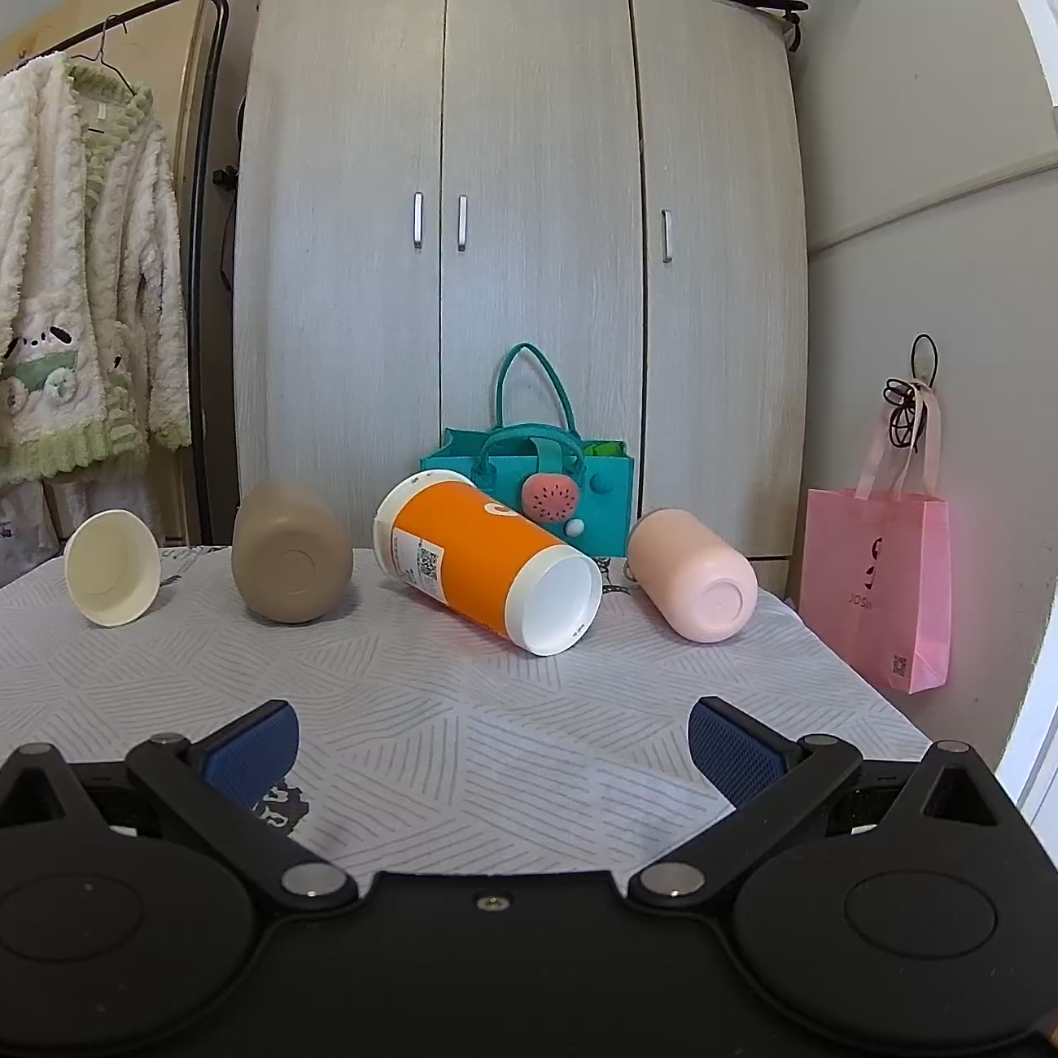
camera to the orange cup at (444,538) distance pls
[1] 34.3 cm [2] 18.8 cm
1
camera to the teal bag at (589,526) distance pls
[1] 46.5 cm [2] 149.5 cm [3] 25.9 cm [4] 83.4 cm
4
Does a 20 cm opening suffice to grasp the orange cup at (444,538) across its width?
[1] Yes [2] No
1
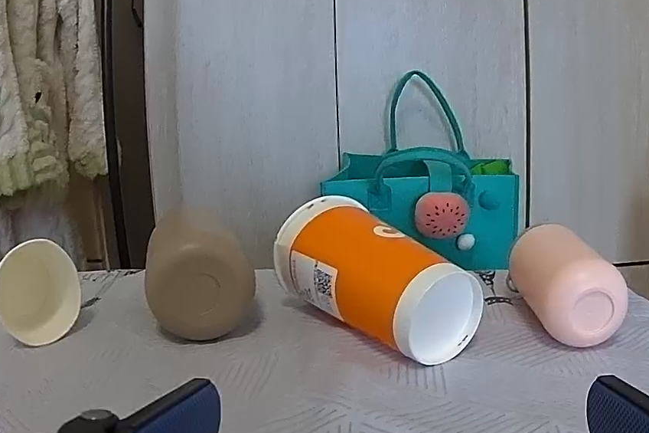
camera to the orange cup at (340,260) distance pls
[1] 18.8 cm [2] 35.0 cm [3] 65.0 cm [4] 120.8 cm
2
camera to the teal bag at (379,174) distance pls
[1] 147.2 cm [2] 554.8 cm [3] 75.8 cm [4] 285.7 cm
3
